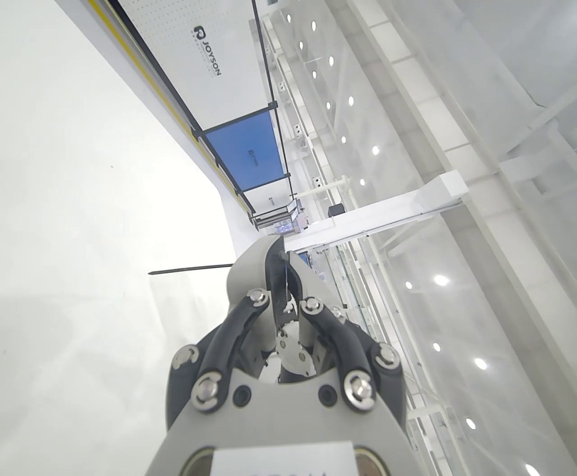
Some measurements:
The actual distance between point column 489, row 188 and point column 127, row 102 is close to 3.5 metres.
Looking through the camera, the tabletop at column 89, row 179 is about 0.2 metres away.
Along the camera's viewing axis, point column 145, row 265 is 0.3 metres out.
